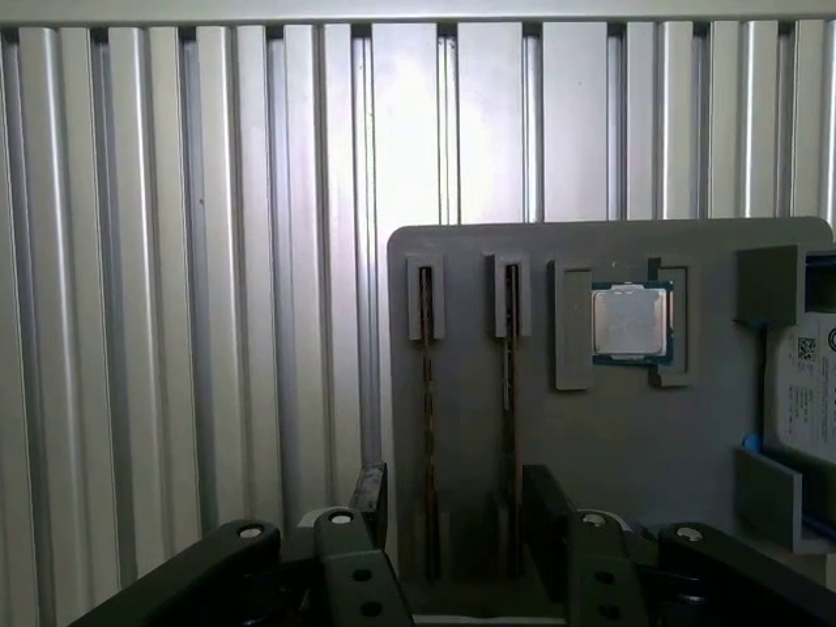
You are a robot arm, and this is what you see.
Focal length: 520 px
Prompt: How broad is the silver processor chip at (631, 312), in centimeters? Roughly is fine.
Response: 3 cm

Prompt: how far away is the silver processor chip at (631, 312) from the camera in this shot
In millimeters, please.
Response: 226 mm

